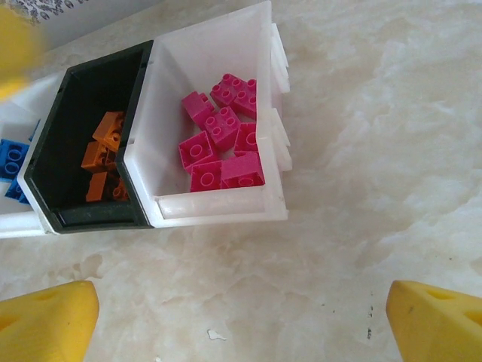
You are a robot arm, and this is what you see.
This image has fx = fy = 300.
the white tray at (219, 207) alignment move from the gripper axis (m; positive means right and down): (-0.017, 0.045)
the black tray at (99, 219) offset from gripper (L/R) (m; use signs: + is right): -0.135
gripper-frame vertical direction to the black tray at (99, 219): down
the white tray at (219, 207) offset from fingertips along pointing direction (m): 0.132
